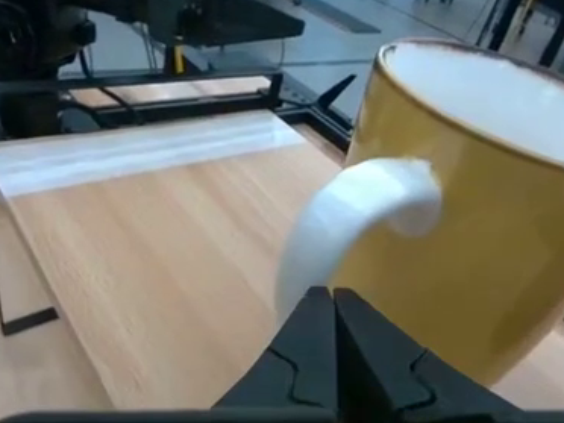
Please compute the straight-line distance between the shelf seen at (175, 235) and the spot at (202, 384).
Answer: Best guess: 8.6 cm.
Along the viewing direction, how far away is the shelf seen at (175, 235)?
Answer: The depth is 24.8 cm.
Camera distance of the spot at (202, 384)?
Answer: That's 18.4 cm.
